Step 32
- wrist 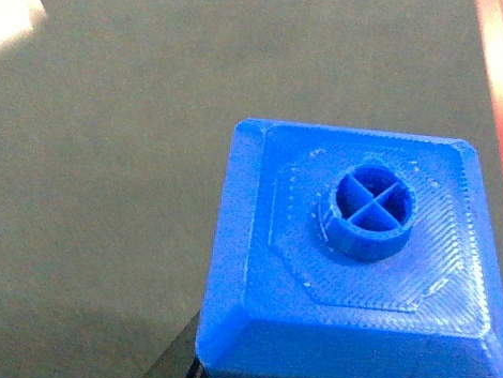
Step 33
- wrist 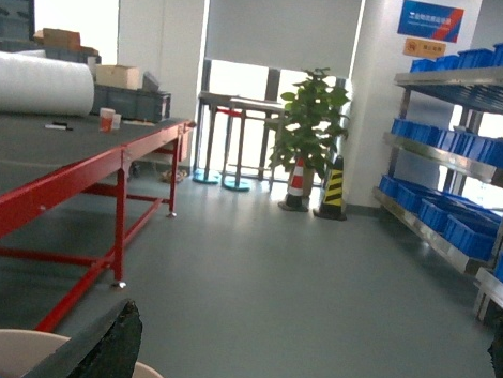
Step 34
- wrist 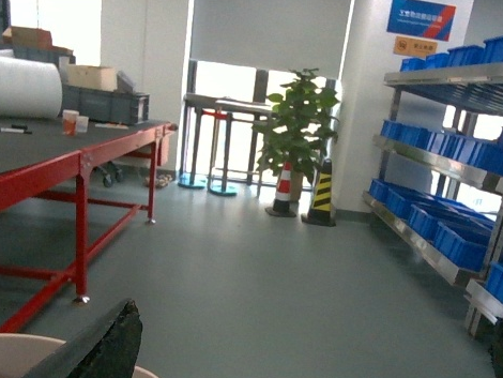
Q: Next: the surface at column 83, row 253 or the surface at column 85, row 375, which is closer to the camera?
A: the surface at column 85, row 375
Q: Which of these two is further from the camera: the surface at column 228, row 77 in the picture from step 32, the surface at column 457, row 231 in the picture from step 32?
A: the surface at column 228, row 77 in the picture from step 32
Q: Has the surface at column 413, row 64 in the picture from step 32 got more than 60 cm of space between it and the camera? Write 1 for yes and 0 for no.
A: 0
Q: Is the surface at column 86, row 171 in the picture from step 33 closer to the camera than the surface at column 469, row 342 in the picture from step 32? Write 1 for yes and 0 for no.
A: 0
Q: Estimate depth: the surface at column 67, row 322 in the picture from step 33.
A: 205 cm
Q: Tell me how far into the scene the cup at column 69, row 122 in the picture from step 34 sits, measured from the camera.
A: 247 cm
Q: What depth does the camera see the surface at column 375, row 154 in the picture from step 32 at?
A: 8 cm
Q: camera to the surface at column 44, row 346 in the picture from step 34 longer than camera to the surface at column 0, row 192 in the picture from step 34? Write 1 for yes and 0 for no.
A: 0
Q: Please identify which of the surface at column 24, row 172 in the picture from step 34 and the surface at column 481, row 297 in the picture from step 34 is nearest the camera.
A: the surface at column 24, row 172 in the picture from step 34
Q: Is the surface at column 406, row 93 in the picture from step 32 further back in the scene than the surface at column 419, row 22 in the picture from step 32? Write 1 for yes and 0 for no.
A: 0
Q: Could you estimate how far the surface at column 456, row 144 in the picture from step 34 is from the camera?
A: 273 cm
